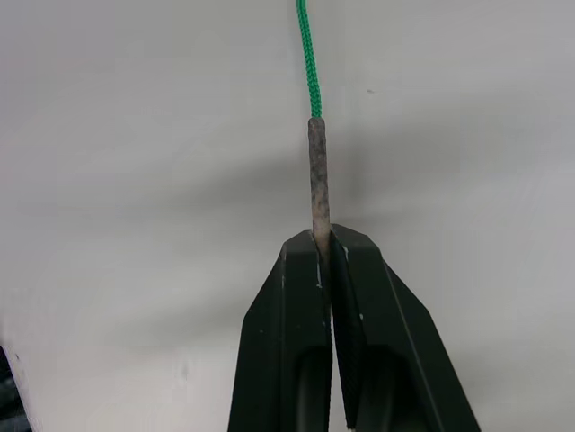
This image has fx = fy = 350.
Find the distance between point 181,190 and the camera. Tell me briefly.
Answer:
Close to 11.1 cm.
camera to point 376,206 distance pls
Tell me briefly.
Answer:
Depth: 11.2 cm.
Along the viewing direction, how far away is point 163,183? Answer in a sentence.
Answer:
Point 163,183 sits about 11.1 cm away.
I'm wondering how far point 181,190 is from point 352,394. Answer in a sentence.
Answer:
It comes to 7.6 cm.
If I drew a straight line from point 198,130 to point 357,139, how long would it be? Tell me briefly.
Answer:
About 5.0 cm, straight-line.
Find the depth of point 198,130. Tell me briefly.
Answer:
11.1 cm from the camera.
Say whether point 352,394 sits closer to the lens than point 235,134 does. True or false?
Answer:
True
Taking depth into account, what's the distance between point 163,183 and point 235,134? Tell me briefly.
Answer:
Close to 2.7 cm.
